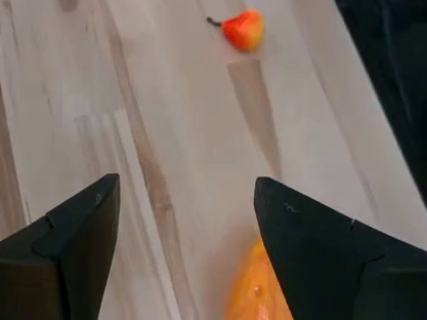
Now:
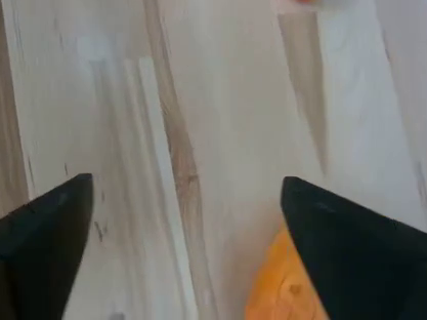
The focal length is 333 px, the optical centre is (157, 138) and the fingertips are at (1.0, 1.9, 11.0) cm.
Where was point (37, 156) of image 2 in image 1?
[33, 197]
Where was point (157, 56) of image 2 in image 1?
[129, 108]
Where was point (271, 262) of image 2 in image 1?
[242, 271]
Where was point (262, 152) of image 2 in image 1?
[225, 179]
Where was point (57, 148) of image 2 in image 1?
[50, 189]
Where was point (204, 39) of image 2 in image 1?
[167, 90]
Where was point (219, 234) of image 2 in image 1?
[195, 253]
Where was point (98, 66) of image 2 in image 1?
[81, 120]
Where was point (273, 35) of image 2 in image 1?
[225, 81]
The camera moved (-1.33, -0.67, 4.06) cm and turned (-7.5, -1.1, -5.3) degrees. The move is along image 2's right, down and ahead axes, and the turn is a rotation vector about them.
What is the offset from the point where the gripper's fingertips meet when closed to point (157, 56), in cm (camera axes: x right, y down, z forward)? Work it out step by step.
In image 1: (129, 108)
Lens distortion: small
Without the rotation = (129, 108) rotated by (7.5, 1.1, 5.3) degrees = (140, 61)
Parallax in x = 140 - 157 = -17 px
Pixels from centre = 140 - 157 = -17 px
Depth = (focal length * move right - pixels from centre * move ahead) / parallax = (333 * (-1.33) - (-17) * 4.06) / (-17) = (-442.89 - (-69.02)) / (-17) = -373.87 / (-17) = 22.0 cm
Right of the camera = (x - centre x) * depth / focal length = (157 - 157) * 22.0 / 333 = 0.0 cm
Down from the camera = (y - centre y) * depth / focal length = (56 - 138) * 22.0 / 333 = -5.4 cm
From the fingertips = (right, down, depth) - fingertips = (0.0, -5.4, 22.0) - (1.0, 1.9, 11.0) = (-1.0, -7.3, 11.0) cm
If I closed now, would that point be between the fingertips? no
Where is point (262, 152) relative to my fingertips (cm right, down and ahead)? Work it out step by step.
In image 1: (225, 179)
Lens distortion: small
Without the rotation = (225, 179) rotated by (7.5, 1.1, 5.3) degrees = (229, 142)
Parallax in x = 229 - 262 = -33 px
Pixels from centre = 229 - 157 = 72 px
Depth = (focal length * move right - pixels from centre * move ahead) / parallax = (333 * (-1.33) - 72 * 4.06) / (-33) = (-442.89 - 292.32) / (-33) = -735.21 / (-33) = 22.3 cm
Right of the camera = (x - centre x) * depth / focal length = (262 - 157) * 22.3 / 333 = 7.0 cm
Down from the camera = (y - centre y) * depth / focal length = (152 - 138) * 22.3 / 333 = 0.9 cm
From the fingertips = (right, down, depth) - fingertips = (7.0, 0.9, 22.3) - (1.0, 1.9, 11.0) = (6.0, -1.0, 11.3) cm
If I closed now, would that point be between the fingertips? no
